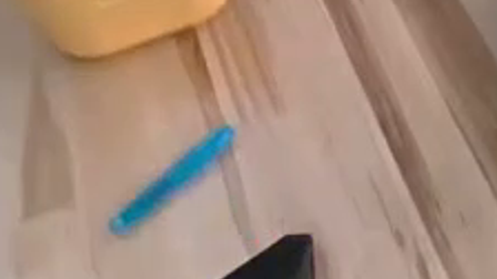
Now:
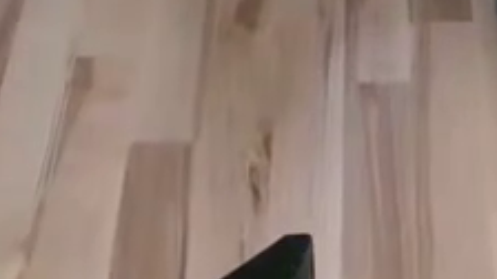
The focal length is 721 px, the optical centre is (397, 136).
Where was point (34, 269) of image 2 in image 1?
out of view
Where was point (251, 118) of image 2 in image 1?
out of view
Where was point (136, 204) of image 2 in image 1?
out of view
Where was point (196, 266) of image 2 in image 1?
out of view
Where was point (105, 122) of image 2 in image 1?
out of view
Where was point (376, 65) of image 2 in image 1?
out of view
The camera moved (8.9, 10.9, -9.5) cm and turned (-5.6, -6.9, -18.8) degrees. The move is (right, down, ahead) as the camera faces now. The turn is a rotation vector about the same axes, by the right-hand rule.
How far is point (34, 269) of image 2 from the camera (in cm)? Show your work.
In image 1: out of view, so can't triangulate
Estimated depth: about 40.9 cm
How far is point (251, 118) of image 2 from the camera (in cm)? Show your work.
In image 1: out of view, so can't triangulate
Estimated depth: about 45.8 cm
